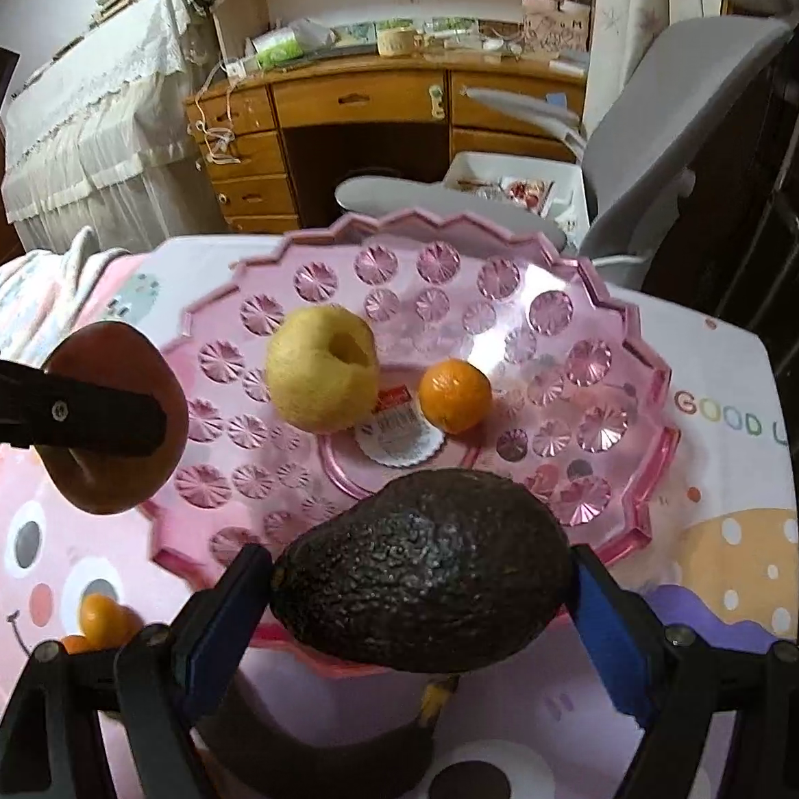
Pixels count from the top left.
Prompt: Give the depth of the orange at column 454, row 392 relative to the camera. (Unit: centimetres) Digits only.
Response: 21.8

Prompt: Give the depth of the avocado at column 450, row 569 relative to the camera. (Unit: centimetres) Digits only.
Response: 8.8

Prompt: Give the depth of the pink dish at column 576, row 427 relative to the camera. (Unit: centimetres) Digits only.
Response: 21.0

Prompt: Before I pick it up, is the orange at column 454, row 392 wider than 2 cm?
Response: yes

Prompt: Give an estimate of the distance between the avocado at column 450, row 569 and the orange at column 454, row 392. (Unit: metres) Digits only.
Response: 0.140

